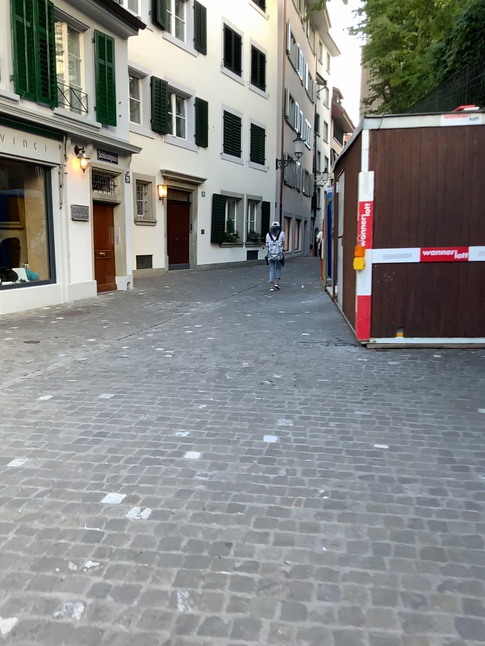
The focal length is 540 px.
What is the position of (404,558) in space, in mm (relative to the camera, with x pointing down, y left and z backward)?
(941, -633, -2090)

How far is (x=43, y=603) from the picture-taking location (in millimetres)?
1859

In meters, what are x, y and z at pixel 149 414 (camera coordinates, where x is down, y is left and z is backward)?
(0.70, 0.66, -3.86)

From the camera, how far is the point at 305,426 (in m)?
3.53

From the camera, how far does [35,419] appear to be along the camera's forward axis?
378 centimetres

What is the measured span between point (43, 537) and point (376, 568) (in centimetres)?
138

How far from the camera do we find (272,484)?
107 inches

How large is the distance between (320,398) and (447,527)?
1847 millimetres

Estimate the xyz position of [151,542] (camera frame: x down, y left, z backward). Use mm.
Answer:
(941, 373, -2230)

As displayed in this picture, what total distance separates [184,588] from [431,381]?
10.4 ft

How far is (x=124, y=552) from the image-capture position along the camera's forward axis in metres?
2.16

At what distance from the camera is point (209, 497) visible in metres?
2.62

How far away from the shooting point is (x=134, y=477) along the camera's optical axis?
2854 millimetres

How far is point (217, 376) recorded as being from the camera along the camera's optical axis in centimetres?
482

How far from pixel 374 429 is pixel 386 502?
3.10 feet

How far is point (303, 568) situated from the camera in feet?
6.68

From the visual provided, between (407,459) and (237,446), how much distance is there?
0.97 m
